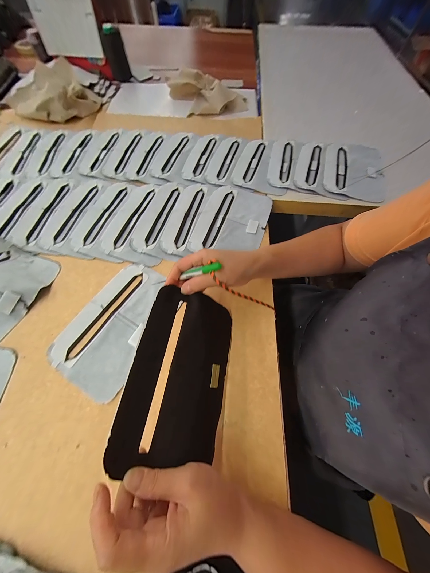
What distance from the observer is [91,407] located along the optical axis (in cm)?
25.6

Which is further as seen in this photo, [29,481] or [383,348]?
[29,481]

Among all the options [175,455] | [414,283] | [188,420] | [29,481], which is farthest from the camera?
[188,420]

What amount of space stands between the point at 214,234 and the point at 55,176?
1.293 ft

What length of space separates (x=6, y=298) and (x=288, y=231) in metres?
0.796

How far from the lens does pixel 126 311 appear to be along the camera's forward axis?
1.019ft

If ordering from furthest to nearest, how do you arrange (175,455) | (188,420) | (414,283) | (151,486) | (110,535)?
(188,420), (175,455), (414,283), (151,486), (110,535)

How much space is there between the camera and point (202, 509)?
0.157 meters

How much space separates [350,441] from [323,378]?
0.062 meters

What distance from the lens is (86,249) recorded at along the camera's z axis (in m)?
0.360

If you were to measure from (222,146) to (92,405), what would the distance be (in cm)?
59.8

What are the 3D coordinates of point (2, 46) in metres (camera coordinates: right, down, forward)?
(-0.763, -0.862, 0.690)

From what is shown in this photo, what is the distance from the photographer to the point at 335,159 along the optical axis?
18.17 inches

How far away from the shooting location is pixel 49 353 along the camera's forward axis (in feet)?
0.923

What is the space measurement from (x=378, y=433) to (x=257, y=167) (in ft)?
1.640

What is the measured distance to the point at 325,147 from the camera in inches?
18.83

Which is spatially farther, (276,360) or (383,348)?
(276,360)

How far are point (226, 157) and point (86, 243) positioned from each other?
1.225 ft

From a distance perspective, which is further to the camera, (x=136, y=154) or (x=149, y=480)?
(x=136, y=154)

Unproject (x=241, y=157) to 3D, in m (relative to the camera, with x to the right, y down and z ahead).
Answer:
(0.063, -0.313, 0.469)

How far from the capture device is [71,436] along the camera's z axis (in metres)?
0.242

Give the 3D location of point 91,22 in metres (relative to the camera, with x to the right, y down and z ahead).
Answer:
(-0.335, -0.717, 0.523)

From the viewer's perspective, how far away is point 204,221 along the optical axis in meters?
0.383
